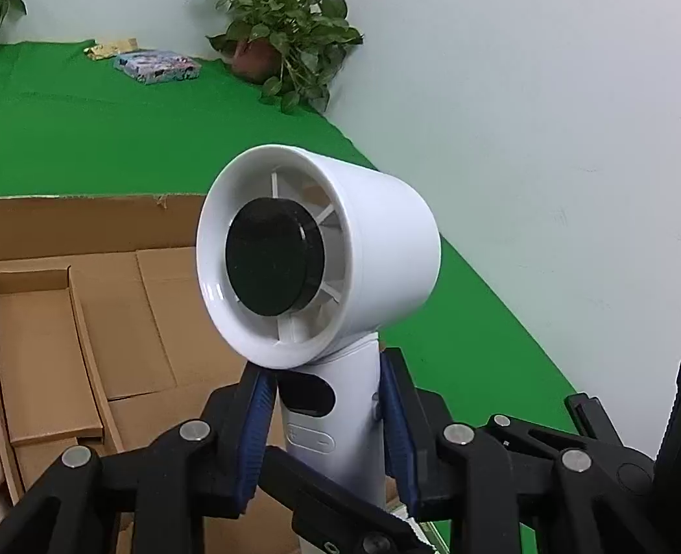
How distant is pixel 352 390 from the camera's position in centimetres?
10.2

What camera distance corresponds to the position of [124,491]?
62mm

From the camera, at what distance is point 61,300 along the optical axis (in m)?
0.27

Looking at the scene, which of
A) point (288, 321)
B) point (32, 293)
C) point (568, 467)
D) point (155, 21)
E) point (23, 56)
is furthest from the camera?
point (155, 21)

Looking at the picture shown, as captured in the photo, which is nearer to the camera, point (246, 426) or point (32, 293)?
point (246, 426)

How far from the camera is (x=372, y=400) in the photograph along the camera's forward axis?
10.7 cm

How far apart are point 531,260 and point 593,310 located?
0.15 m

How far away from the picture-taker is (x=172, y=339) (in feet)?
1.14

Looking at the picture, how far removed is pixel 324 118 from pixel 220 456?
3.449 ft

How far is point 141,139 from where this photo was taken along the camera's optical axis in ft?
1.87

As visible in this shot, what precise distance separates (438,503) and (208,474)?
4.5cm

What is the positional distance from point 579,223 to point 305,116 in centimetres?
69.9

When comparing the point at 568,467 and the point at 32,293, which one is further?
the point at 32,293

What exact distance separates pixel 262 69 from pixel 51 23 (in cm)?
61.9

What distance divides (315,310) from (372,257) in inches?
0.70

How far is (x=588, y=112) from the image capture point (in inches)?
21.09

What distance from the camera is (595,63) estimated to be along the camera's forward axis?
0.50m

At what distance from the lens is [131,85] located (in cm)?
69.3

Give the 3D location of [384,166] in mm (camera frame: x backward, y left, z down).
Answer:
(-909, -104, -258)

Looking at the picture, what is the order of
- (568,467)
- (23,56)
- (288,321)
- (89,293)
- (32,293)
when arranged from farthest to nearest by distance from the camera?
1. (23,56)
2. (89,293)
3. (32,293)
4. (288,321)
5. (568,467)

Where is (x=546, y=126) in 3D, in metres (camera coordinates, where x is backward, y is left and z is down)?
(-0.601, -0.367, -0.258)

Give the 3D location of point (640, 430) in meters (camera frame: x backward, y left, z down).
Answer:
(-0.514, -0.525, 0.278)

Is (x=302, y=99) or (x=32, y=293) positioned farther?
(x=302, y=99)
